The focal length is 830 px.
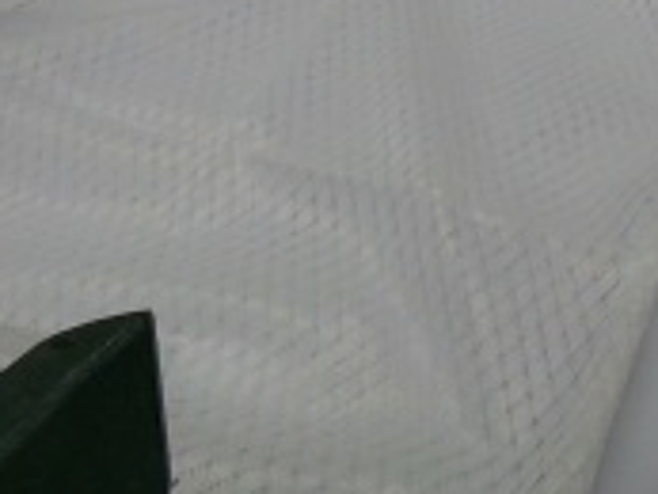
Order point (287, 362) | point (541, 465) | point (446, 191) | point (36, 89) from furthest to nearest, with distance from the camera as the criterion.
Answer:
point (36, 89) > point (446, 191) > point (287, 362) > point (541, 465)

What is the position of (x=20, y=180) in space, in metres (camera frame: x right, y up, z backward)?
(-0.092, 0.020, -0.270)

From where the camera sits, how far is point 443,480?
7.26 inches

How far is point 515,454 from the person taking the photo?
187 millimetres

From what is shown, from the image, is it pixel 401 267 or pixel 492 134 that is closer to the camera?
pixel 401 267

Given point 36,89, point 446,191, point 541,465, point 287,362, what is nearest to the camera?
point 541,465

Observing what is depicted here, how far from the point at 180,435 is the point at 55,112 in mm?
139

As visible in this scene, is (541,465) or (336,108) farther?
(336,108)

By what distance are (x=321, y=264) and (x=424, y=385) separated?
5.0 centimetres

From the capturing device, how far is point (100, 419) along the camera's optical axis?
0.081m

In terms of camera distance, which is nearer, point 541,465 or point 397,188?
point 541,465

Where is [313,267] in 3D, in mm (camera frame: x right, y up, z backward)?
(-3, -6, -235)

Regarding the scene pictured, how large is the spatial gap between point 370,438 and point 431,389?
0.066ft

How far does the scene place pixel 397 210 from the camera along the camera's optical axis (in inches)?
9.75

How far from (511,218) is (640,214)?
39mm

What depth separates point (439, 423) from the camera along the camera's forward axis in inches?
7.69

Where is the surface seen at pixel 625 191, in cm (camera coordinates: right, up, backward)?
(9.2, 1.7, -24.7)

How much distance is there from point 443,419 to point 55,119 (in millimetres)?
170

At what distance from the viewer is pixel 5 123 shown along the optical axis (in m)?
0.289

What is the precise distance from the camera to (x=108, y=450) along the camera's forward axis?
0.271 ft

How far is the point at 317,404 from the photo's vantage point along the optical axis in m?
0.202

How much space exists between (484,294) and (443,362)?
0.026 m

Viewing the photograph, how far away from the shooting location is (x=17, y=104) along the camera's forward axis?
0.296m
